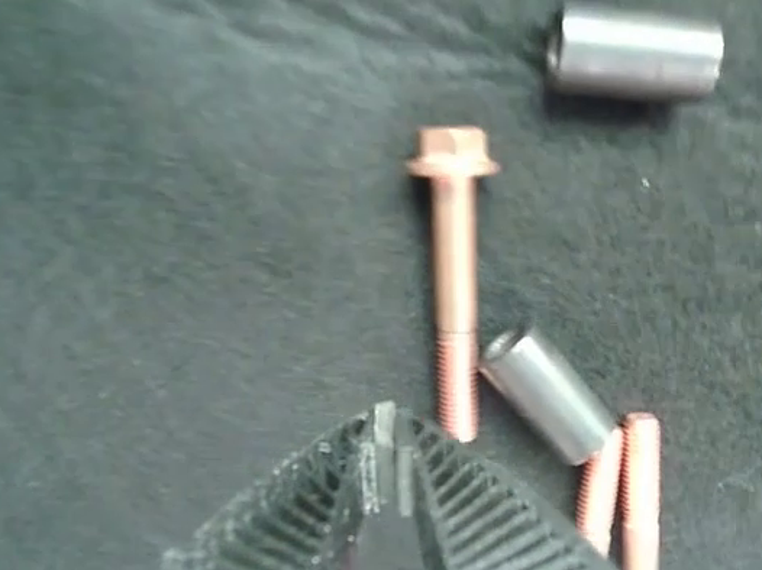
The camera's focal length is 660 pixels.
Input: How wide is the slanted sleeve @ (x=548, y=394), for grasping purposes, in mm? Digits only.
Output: 17
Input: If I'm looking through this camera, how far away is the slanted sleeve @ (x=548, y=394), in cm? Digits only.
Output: 15.0
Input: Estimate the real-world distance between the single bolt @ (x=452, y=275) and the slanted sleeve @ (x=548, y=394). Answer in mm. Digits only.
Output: 35
